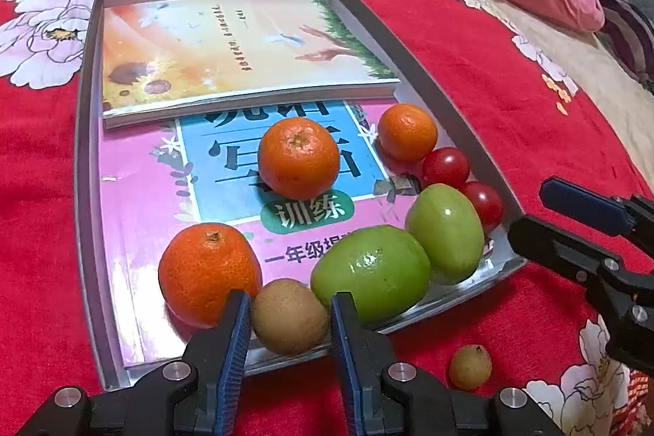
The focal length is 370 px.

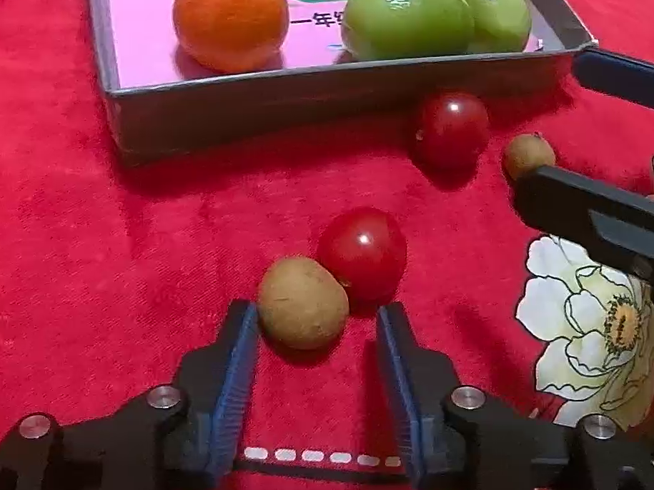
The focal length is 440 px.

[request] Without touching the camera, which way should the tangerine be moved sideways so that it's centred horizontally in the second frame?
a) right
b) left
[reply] a
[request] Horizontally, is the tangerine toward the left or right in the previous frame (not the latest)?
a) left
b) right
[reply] a
